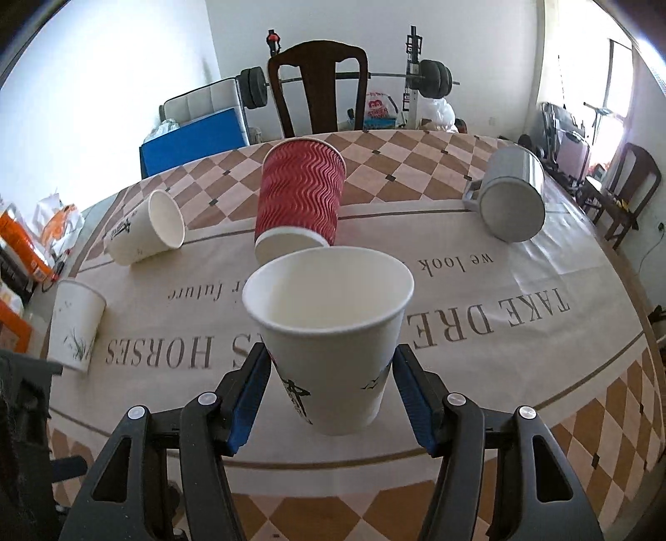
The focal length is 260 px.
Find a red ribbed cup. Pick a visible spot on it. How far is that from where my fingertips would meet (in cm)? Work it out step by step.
Where the fingertips would meet: pixel (332, 353), depth: about 12.9 cm
Red ribbed cup: pixel (304, 173), depth: about 20.0 cm
Ahead = object depth - fingertip depth = 20.0 - 12.9 = 7.1 cm
Right of the fingertips: about -2.3 cm
Down from the fingertips: about -12.7 cm
Total distance = sqrt(ahead^2 + right^2 + down^2) = sqrt(7.1^2 + (-2.3)^2 + (-12.7)^2) = 14.7 cm
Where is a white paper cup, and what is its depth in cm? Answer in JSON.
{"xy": [320, 337], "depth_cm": 7.5}
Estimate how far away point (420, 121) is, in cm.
164.5
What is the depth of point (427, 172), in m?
0.322
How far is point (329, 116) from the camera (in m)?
0.950
